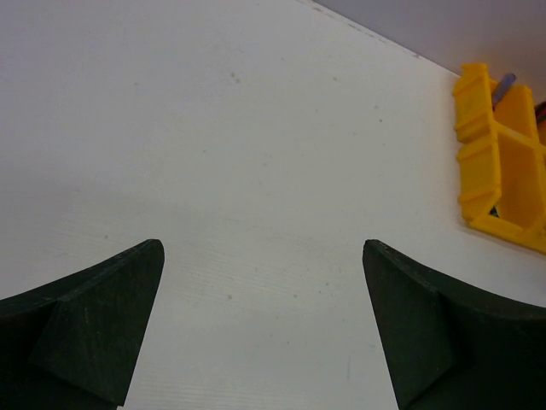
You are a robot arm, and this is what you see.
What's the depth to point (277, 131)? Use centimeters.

48.6

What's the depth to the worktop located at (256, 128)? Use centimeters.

47.4

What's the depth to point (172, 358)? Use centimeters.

35.1

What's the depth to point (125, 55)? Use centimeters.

43.1

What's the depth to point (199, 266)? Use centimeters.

38.9

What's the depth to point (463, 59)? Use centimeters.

68.0

